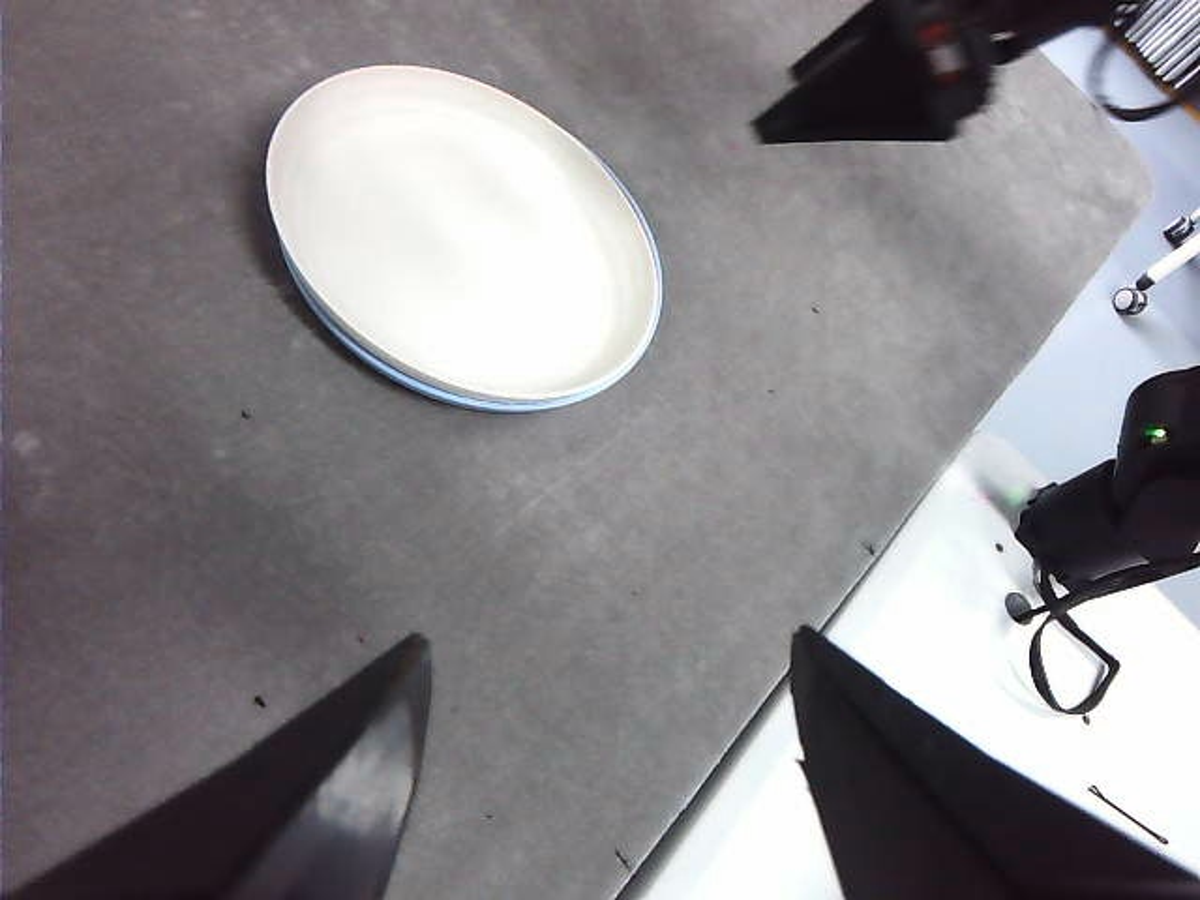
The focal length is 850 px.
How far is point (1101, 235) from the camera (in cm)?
74.2
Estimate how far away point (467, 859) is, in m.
0.332
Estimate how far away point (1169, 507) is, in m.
0.427
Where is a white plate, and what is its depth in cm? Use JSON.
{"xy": [460, 235], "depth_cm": 45.6}
